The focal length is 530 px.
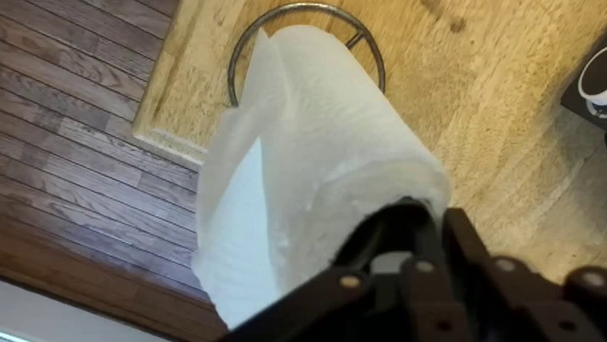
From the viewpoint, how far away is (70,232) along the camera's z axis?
5.011 ft

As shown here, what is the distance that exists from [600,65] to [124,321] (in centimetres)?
156.4

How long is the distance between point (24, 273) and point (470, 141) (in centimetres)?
149.9

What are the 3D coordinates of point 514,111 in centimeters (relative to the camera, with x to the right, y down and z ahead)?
(17.9, -5.0, 44.2)

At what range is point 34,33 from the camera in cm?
132.8

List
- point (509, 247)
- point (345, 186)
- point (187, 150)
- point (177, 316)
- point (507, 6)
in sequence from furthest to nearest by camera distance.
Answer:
point (177, 316), point (509, 247), point (187, 150), point (507, 6), point (345, 186)

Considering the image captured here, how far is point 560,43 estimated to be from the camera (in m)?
0.419

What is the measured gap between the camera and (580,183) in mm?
465

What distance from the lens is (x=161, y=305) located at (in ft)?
5.320

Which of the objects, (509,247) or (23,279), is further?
(23,279)

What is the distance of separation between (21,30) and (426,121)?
1207 mm

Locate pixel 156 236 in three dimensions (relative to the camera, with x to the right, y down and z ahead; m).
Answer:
(-0.411, 0.186, 1.531)

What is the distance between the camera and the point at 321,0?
411mm

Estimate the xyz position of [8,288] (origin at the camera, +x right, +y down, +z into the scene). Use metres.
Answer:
(-0.823, 0.330, 1.551)

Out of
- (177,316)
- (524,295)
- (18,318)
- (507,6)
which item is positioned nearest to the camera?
(524,295)

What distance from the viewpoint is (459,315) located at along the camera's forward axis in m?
0.099

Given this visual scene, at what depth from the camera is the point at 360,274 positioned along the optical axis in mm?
121

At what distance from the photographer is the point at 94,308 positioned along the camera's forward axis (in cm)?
162.7

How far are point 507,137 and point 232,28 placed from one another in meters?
0.246

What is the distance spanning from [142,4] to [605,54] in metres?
1.150

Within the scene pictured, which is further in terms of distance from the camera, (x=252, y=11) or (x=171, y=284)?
(x=171, y=284)

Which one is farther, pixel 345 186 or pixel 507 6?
pixel 507 6

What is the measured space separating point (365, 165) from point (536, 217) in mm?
377
